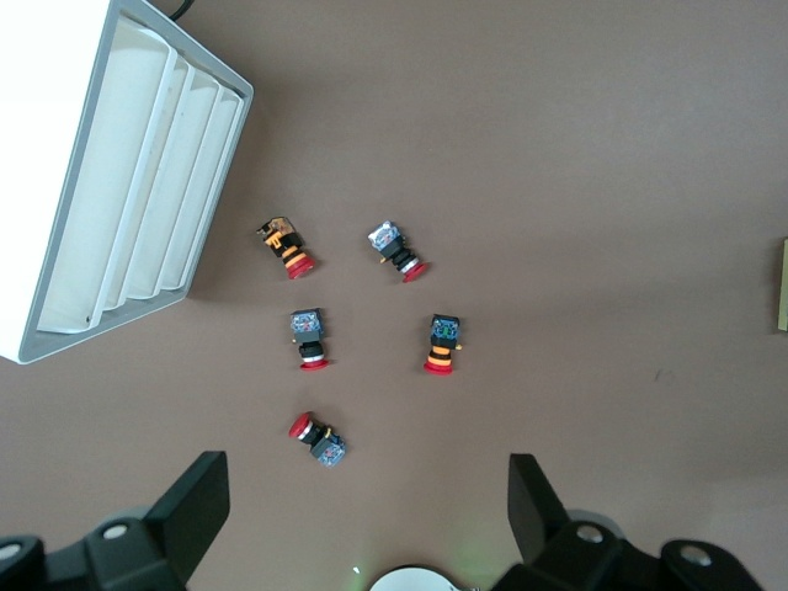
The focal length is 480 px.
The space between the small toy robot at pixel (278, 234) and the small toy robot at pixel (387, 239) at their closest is 3.0 inches.
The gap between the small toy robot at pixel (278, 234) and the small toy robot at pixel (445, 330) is 6.5 inches.
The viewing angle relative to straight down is 10 degrees.
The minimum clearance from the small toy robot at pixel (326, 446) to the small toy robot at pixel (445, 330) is 6.2 inches.
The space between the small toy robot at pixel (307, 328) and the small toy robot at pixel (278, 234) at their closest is 1.7 inches.
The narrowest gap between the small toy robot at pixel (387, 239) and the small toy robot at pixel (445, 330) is 2.1 inches.
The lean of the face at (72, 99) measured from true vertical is 90 degrees.
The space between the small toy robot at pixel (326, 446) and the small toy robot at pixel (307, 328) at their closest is 2.6 inches.
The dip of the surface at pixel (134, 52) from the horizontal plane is 75 degrees.
